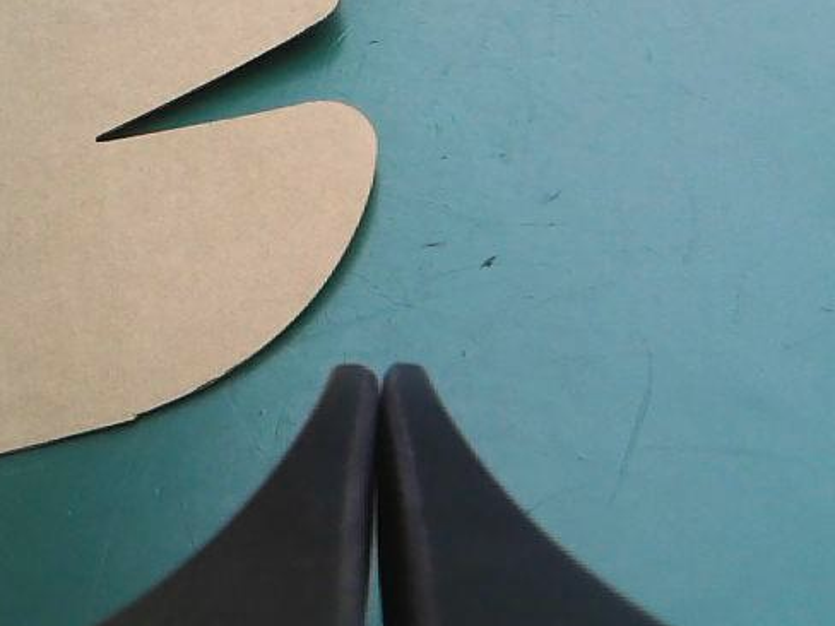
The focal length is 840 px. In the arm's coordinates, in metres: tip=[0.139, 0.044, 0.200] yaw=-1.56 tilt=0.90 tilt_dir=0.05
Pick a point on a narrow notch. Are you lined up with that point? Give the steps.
Narrow notch: pixel (166, 129)
Where the gripper would land if lowered vertically: (387, 555)
Gap right in the picture ≈ -0.079 m
Gap up in the picture ≈ 0.139 m
Picture right, in the arm's axes = (cos(yaw), sin(yaw)) = (cos(-1.56), sin(-1.56)) = (0.011, -1.000)
Picture up, in the arm's axes = (-sin(yaw), cos(yaw)) = (1.000, 0.011)
Move = gap right × picture right + gap up × picture up = -0.079 × (0.011, -1.000) + 0.139 × (1.000, 0.011) = (0.138, 0.081) m
New position = tip + move = (0.139, 0.044) + (0.138, 0.081) = (0.277, 0.125) m
Length of the move = √(0.138² + 0.081²) = 0.160 m
Lined up (within 0.02 m)? 0.160 ≥ 0.02, so no
